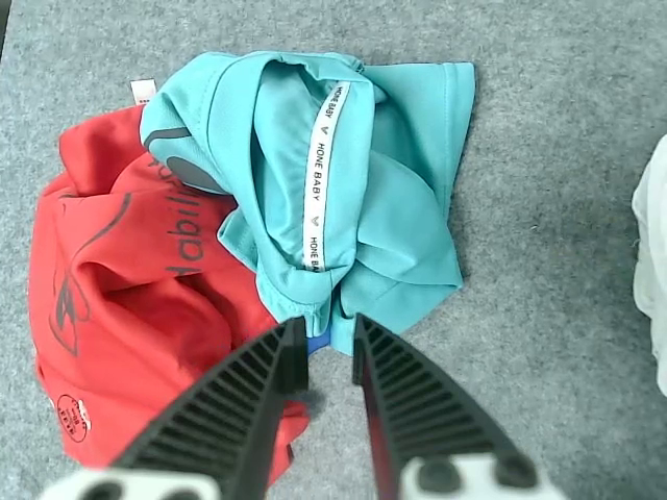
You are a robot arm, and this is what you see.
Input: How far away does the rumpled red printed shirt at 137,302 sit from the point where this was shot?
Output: I'd estimate 23.3cm.
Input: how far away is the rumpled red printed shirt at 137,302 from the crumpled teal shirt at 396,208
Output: Around 13.8cm, point to point.
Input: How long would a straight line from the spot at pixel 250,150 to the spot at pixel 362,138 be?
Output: ~5.3cm
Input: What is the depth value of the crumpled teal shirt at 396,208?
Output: 23.9cm or so.
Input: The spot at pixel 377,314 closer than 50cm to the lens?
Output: yes
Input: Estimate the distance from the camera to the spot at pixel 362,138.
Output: Looks like 22.6cm.
